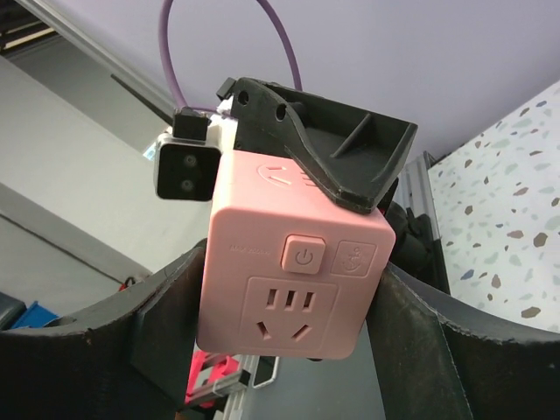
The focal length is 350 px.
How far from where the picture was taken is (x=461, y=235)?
537 mm

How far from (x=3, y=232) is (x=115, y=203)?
76.9 centimetres

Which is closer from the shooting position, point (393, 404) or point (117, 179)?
point (393, 404)

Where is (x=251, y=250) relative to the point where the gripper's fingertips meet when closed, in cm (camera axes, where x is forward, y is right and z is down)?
(-4.7, -0.9, -0.7)

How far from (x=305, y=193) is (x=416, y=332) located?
0.05 meters

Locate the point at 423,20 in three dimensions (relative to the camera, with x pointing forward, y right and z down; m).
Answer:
(0.586, 0.235, -0.335)

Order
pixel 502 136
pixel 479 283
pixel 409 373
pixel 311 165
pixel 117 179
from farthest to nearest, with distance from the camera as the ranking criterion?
pixel 117 179, pixel 502 136, pixel 479 283, pixel 311 165, pixel 409 373

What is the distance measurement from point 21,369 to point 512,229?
1.781 ft

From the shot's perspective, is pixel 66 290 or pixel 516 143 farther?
pixel 66 290

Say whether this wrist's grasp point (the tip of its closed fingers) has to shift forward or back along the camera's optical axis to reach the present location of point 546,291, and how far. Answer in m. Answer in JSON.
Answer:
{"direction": "forward", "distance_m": 0.234}

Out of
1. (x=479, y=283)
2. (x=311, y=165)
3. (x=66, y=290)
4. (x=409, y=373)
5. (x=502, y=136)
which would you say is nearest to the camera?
(x=409, y=373)

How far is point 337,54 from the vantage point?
0.65m

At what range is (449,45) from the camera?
0.60 meters

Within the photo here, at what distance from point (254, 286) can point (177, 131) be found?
0.16m

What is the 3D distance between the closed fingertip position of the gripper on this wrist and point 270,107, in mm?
77

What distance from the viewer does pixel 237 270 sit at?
105 mm

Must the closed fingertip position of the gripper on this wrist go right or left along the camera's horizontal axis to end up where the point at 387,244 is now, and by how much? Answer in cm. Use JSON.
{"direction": "right", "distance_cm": 3.3}

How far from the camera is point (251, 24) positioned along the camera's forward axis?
636mm

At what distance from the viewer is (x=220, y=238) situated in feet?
0.33

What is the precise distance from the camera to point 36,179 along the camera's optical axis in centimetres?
249.8

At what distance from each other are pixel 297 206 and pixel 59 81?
11.671ft

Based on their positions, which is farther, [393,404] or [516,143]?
[516,143]

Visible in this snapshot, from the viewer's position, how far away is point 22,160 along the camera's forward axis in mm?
2491

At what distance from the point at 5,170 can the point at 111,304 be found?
305.9 cm

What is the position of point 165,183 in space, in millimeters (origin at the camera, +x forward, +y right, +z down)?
(233, -82, -22)

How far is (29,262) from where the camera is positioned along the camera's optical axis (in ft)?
8.19

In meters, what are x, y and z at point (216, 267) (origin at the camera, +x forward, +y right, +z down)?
(0.105, -0.021, 0.016)
